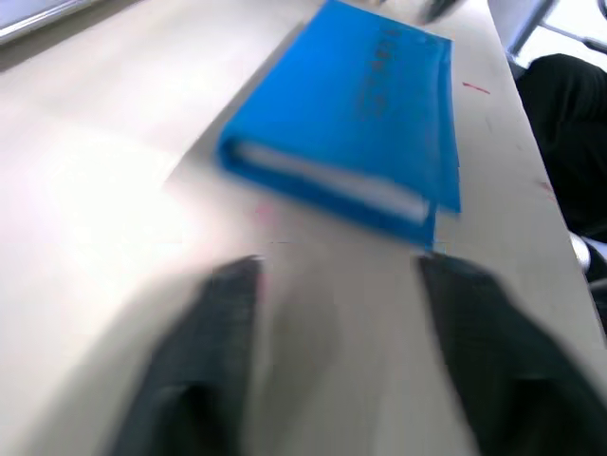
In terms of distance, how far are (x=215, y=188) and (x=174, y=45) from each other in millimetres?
102

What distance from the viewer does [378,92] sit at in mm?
137

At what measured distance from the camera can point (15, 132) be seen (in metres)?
0.126

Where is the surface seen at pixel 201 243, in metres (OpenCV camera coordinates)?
(-0.032, 0.005, 0.116)

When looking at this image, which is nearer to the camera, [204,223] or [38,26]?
[204,223]

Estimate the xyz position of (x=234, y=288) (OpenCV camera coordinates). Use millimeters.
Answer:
(-14, 12, 78)

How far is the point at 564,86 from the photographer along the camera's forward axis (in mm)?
771

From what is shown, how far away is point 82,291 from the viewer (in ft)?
0.320

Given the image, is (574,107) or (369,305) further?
(574,107)

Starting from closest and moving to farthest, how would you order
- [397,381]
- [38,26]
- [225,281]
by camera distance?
[225,281] < [397,381] < [38,26]

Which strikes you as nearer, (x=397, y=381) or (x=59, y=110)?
(x=397, y=381)

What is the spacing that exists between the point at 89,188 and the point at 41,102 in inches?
1.93

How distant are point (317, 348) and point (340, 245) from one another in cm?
3.9

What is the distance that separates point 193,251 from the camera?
114 mm

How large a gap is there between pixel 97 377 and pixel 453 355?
80 millimetres

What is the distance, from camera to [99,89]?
15.1 centimetres

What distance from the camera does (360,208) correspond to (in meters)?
0.138

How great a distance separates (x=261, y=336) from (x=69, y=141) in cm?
9.7

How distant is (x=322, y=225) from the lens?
0.439 ft

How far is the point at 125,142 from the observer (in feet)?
0.447

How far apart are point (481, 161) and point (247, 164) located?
126 mm

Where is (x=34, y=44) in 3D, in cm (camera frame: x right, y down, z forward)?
(-11.3, -7.7, 15.5)

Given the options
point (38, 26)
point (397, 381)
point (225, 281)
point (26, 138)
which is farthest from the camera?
point (38, 26)
